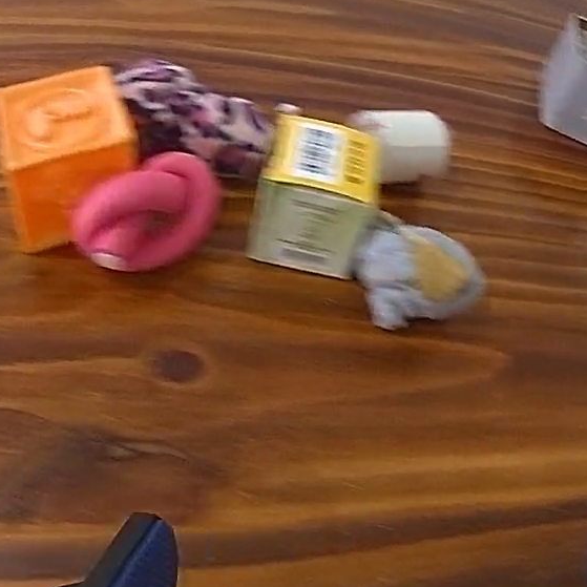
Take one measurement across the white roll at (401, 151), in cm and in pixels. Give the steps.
True span ≈ 3.8 cm
Endpoints: (399, 110), (404, 184)
Span in pixels = √((404 − 399)² + (184 − 110)²) = 74 px
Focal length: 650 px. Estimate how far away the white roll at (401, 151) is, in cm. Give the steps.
Distance = focal length × true span / span in pixels = 650 × 3.8 / 74 = 33.4 cm
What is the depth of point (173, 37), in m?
0.361
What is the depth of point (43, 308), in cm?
24.3
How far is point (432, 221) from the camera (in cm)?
33.4
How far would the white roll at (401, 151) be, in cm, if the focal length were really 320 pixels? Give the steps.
Distance = focal length × true span / span in pixels = 320 × 3.8 / 74 = 16.4 cm
